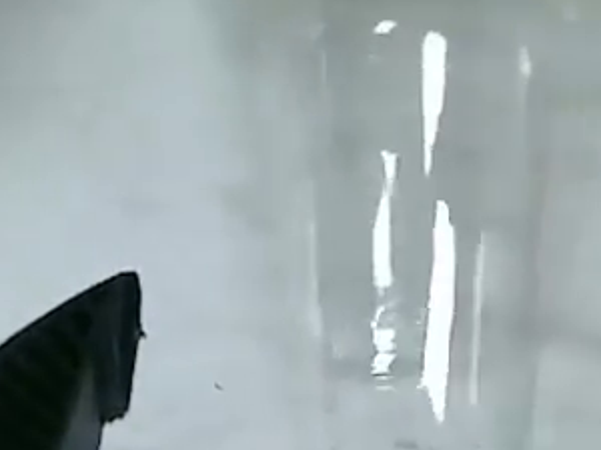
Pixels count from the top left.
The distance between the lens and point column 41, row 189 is 0.164 m.
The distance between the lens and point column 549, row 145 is 0.171 m.
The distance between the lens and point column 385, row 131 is 0.166 m.
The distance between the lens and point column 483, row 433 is 0.201 m.
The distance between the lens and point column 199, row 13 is 0.152 m.
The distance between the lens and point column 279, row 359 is 0.186 m.
